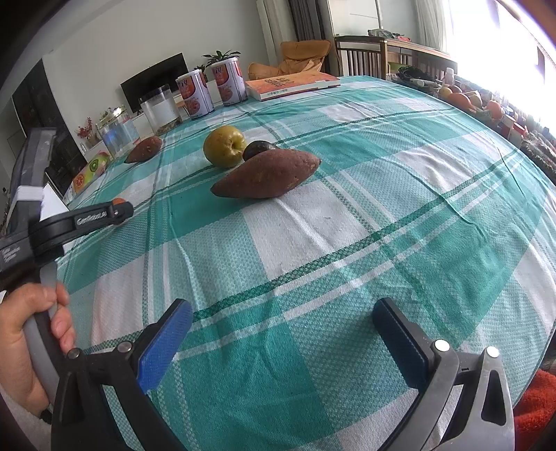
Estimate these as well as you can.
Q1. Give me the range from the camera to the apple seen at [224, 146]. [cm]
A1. 20.5cm or so.

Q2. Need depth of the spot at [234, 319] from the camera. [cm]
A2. Looks like 12.0cm.

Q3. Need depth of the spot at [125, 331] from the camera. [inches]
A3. It's about 4.8in away.

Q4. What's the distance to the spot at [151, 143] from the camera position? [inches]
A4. The depth is 12.1in.

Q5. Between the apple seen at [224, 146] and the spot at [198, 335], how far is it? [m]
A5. ~0.182m

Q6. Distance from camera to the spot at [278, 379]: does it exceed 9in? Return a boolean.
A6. False

